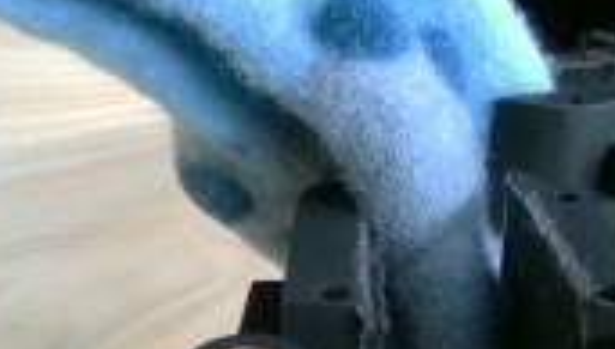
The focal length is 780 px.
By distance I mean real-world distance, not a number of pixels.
point-to-point distance pixel x=95, y=88–pixel x=152, y=286:
8.6 cm.
larger camera distance pixel x=152, y=286 or pixel x=501, y=293:
Pixel x=152, y=286.
pixel x=196, y=106-to-pixel x=95, y=88 depth gap:
21.7 cm.
